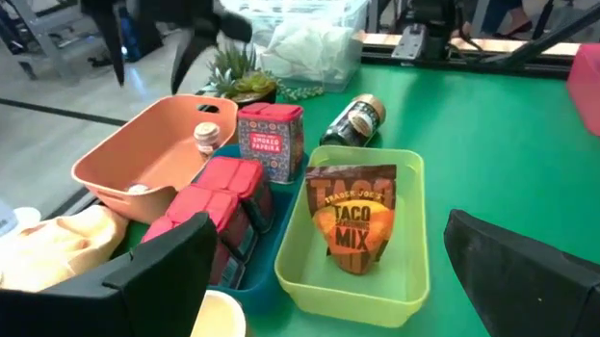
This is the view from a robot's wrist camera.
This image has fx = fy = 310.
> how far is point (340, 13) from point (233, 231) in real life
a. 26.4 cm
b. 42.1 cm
b.
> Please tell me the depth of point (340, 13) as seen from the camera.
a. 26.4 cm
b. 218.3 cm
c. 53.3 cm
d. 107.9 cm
c.
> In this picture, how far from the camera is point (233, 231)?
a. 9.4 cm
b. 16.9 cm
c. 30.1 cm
c.
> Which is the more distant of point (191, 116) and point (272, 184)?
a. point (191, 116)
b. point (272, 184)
a.
